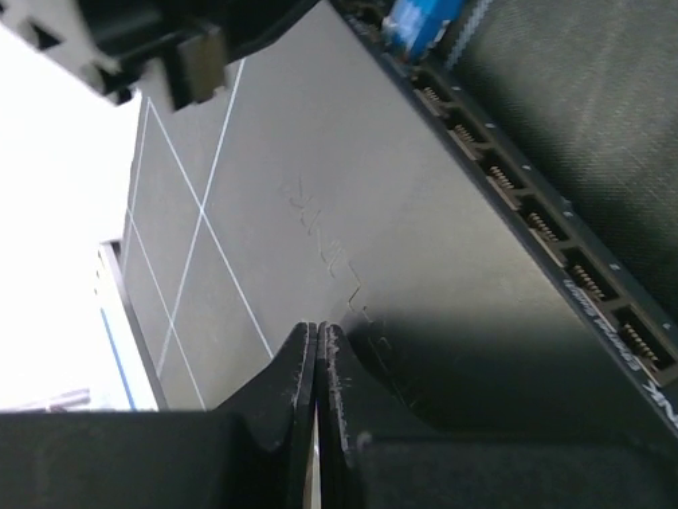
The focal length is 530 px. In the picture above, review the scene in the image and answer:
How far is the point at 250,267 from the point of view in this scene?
249 millimetres

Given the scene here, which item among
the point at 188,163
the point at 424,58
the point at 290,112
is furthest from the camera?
the point at 188,163

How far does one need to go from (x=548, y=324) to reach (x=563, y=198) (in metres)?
0.032

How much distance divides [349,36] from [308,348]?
0.078 meters

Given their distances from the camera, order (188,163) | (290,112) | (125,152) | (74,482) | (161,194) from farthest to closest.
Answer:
(125,152)
(161,194)
(188,163)
(290,112)
(74,482)

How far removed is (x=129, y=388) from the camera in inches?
19.12

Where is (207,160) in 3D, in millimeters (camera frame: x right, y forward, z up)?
(-69, 274, 49)

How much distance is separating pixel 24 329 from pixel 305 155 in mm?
524

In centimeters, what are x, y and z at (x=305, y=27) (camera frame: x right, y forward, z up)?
(-1.0, 15.1, 6.5)

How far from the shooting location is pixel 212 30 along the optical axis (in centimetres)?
6.8

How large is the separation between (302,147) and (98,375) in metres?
0.534

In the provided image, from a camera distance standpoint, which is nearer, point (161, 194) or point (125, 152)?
point (161, 194)

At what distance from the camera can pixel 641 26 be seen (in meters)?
0.100

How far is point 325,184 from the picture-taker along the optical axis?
15.8cm

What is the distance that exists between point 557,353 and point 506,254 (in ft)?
0.069

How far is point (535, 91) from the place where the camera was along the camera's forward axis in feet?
0.393

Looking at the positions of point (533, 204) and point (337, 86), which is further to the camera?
point (337, 86)

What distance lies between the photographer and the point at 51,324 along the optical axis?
570mm

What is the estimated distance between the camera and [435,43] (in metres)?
0.141

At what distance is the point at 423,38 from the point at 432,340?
72 millimetres

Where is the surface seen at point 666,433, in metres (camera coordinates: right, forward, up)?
(0.051, 0.082, -0.028)

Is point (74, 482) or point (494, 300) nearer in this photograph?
point (74, 482)

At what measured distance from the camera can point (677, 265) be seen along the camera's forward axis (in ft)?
0.328
